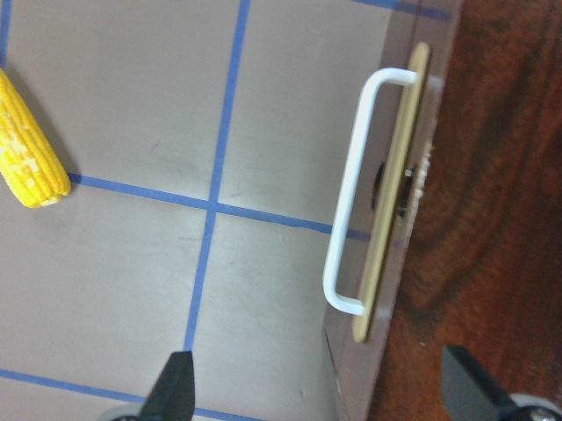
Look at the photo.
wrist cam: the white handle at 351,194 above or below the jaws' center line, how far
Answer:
The up/down offset of the white handle at 351,194 from the tool axis, in the end effector's frame, is 2.2 inches up.
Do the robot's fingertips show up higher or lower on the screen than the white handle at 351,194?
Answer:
The robot's fingertips are lower in the camera image.
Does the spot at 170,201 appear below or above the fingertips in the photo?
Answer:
In the photo, the spot at 170,201 is above the fingertips.
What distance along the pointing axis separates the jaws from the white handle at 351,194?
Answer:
The approach-axis offset between the TCP and the white handle at 351,194 is 5.6 inches.
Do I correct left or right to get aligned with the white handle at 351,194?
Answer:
Horizontally, the white handle at 351,194 is offset from the gripper to the right.
